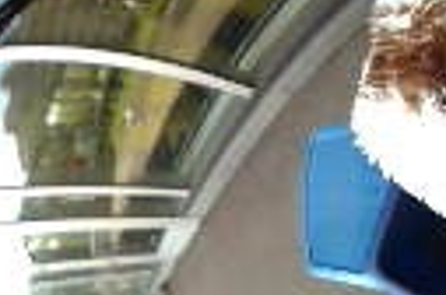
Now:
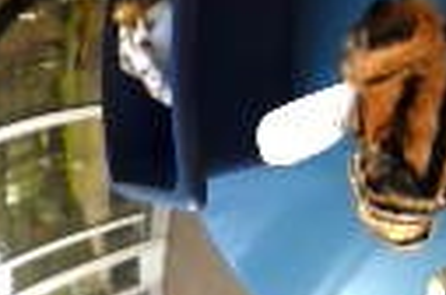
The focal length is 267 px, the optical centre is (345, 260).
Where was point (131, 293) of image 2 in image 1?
[144, 259]
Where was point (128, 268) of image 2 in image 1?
[146, 235]
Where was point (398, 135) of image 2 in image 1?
moved
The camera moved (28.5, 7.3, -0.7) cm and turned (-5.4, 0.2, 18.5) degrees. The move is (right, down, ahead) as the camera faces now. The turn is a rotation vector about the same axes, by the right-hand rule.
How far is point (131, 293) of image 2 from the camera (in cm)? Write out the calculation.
Match in image 1: (144, 259)
Lens distortion: too large to triangulate
Depth by eye ≈ 276.0 cm
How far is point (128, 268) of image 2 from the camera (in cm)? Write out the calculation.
Match in image 1: (146, 235)
Lens distortion: too large to triangulate
Depth by eye ≈ 242.9 cm
